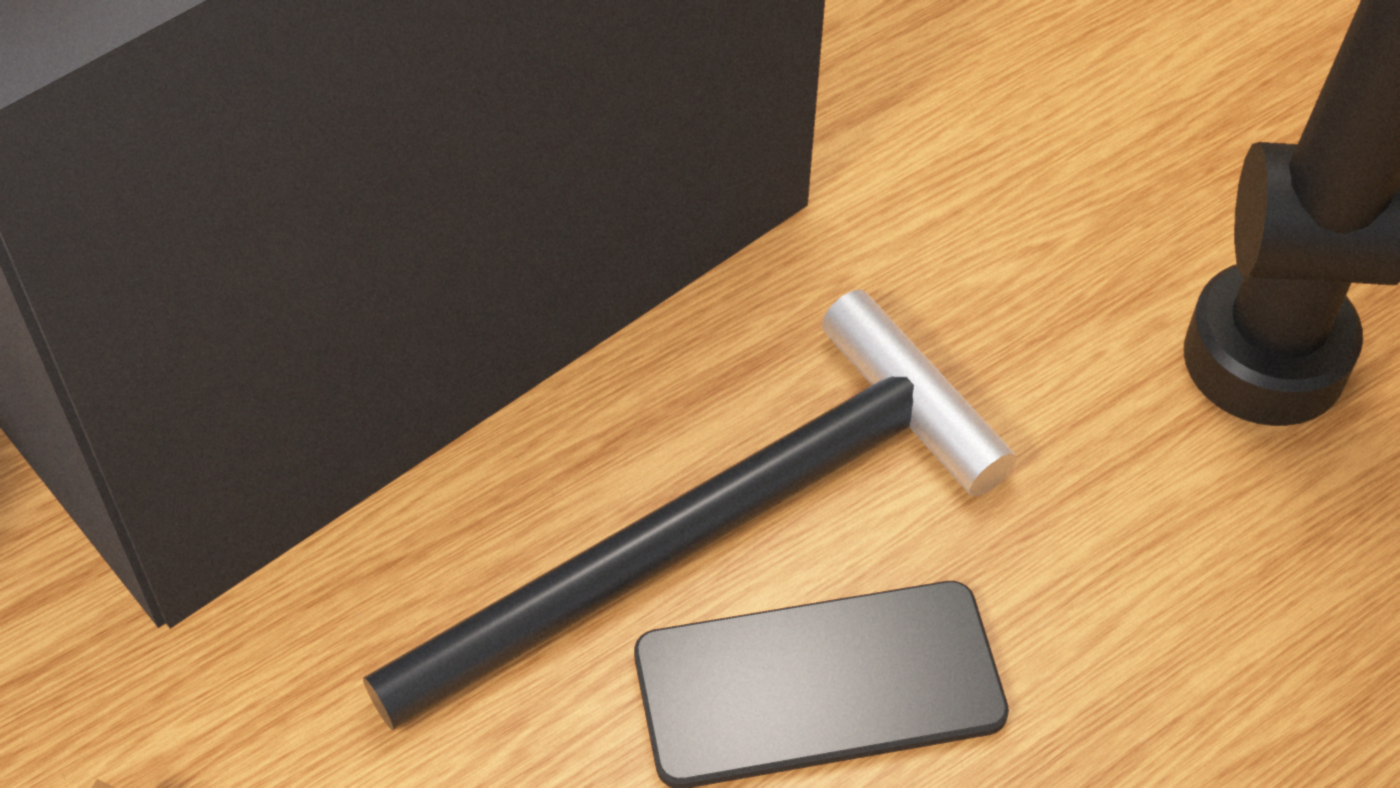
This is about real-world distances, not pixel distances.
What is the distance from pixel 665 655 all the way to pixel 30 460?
11.71 inches

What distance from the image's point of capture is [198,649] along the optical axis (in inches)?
33.77

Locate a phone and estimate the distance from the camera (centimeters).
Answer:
[818, 684], 84.3 centimeters

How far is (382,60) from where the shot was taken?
716 mm

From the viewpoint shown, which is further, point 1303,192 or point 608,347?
point 608,347

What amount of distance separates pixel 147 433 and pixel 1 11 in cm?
18.7

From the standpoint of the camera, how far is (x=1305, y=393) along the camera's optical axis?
90.5 centimetres

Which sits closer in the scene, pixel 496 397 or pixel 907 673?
pixel 907 673

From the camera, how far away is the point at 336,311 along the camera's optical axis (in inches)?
31.30

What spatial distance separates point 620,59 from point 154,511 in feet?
0.847

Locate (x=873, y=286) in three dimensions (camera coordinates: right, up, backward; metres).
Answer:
(0.083, 0.052, -0.974)

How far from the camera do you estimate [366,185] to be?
75.6 cm

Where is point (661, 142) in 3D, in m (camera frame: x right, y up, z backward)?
(-0.017, 0.109, -0.874)

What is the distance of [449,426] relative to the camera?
90.9cm

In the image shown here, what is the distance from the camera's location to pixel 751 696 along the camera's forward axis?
0.839 m

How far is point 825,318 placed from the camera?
93.9 centimetres

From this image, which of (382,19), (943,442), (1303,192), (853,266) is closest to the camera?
(382,19)

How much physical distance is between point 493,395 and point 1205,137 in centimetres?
39.2
